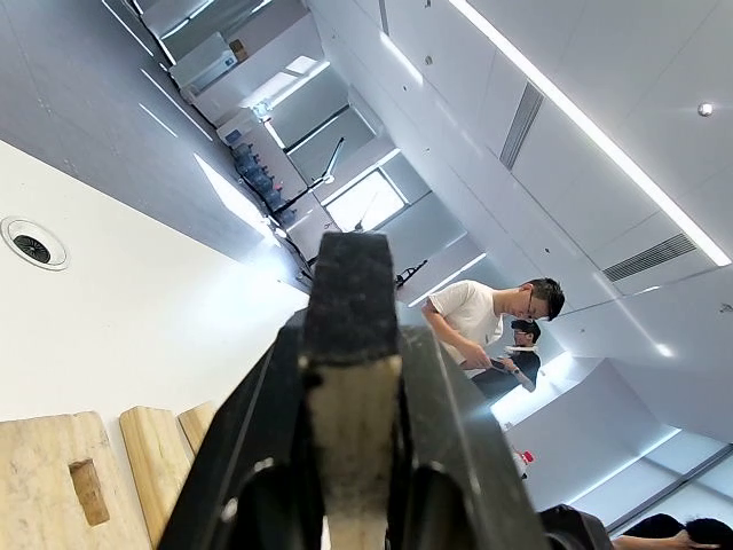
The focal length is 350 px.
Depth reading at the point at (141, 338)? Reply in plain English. Around 0.364 metres.
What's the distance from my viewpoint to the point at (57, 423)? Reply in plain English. The point at (57, 423) sits about 0.209 metres away.
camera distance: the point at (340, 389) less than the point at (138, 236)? Yes.
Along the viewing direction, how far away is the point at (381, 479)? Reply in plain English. About 0.069 metres from the camera.
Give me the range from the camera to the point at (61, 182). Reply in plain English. Close to 0.399 metres.
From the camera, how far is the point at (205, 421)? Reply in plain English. About 0.337 metres from the camera.
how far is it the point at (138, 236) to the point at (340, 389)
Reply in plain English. Best guess: 0.528 metres.
